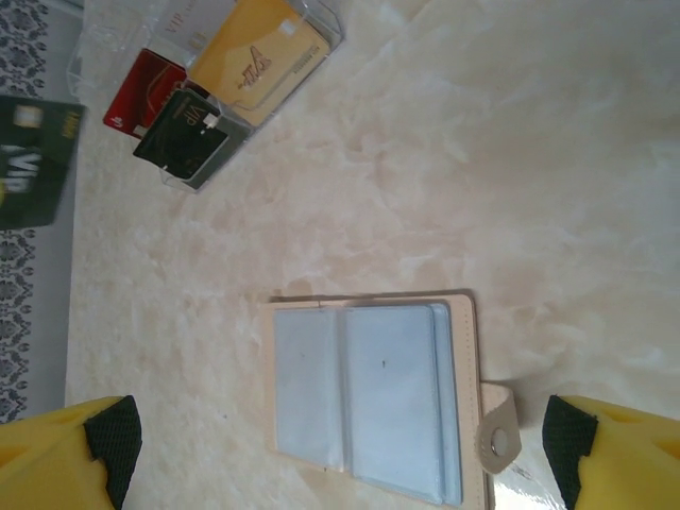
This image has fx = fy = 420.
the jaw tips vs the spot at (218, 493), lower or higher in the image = higher
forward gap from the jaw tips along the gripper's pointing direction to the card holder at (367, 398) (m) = 0.11
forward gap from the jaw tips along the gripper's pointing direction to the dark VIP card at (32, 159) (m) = 0.15
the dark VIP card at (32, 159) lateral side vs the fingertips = left
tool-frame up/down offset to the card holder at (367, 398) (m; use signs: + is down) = 0.10
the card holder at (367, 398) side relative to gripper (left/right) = right
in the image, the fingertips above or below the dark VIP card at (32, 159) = below
